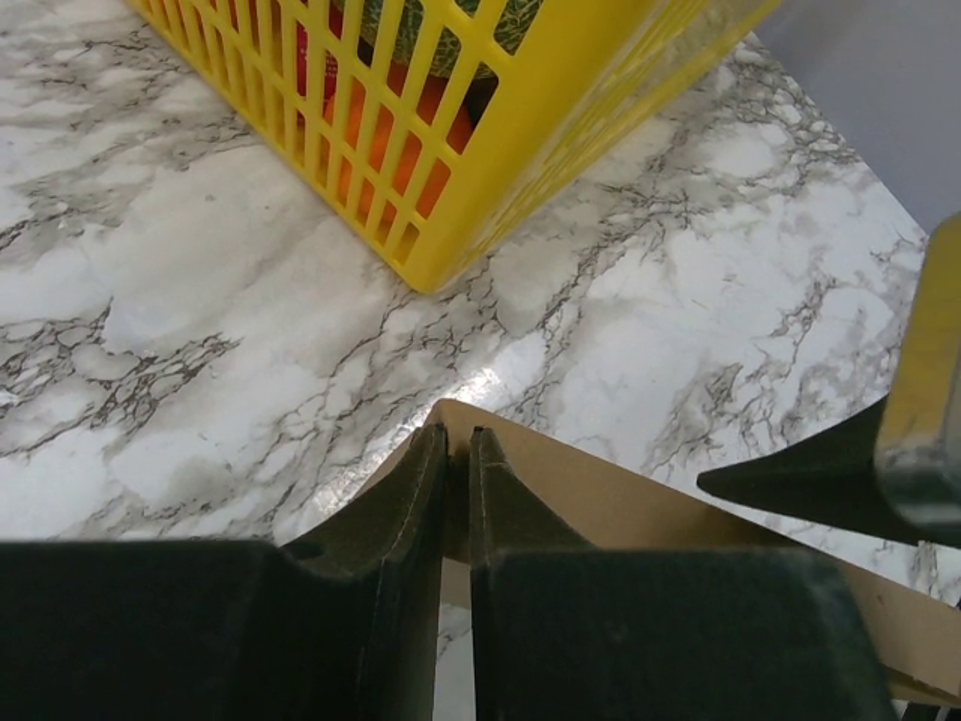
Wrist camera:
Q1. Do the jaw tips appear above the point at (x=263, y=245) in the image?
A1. no

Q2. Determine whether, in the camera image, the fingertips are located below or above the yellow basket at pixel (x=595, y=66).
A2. below

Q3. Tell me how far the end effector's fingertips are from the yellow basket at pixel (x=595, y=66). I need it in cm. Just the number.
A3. 10.5

